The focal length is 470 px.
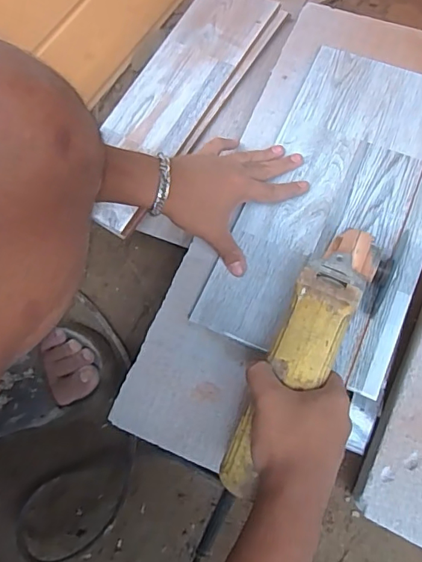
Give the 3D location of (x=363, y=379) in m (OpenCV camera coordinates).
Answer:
(0.161, 0.100, 0.487)

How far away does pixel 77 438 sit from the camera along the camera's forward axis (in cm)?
60.8

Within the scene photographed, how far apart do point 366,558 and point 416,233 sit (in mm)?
355

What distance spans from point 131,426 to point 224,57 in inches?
19.21

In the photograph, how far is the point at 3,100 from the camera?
26.1cm

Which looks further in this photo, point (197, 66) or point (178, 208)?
point (197, 66)

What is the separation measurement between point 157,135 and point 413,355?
43.8cm

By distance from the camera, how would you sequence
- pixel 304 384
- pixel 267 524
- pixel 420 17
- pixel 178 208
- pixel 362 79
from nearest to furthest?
pixel 267 524, pixel 304 384, pixel 178 208, pixel 362 79, pixel 420 17

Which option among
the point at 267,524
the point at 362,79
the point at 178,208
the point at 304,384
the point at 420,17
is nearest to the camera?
the point at 267,524

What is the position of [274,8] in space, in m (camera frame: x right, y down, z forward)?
(0.092, -0.399, 0.641)

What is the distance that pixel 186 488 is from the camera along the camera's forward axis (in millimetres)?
578

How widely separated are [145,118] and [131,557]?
20.89 inches

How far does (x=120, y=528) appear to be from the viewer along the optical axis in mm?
579

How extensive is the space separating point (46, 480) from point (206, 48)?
585mm

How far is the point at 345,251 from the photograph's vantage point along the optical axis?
453 mm

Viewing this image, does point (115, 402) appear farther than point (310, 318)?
Yes

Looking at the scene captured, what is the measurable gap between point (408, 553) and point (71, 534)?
365mm

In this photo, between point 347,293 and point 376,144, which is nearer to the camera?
point 347,293

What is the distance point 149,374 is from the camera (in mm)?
541

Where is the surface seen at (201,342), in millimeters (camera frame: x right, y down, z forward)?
(-4, 63, 536)

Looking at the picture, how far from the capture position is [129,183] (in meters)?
0.47

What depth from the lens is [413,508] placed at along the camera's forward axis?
1.512ft

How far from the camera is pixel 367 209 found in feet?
1.72
